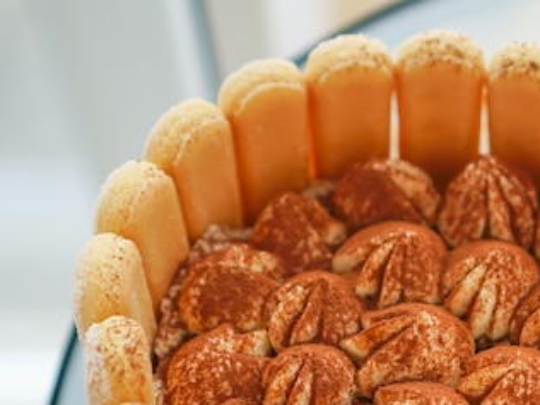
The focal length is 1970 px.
Camera distance of the point at (x=91, y=298) in cm?

56.7 centimeters

At what distance from the camera does the point at (x=252, y=84) appear in cm?

62.8 centimeters

In this picture, how far from the camera is the brown dusted cream at (x=409, y=347) in cm?

58.6 centimeters

Work out how far the point at (x=462, y=69) is from the camera's viewpoint. In cm, please.

64.1 centimeters

Estimate the camera's range to the point at (x=462, y=147). In cm, please.

65.9 centimeters

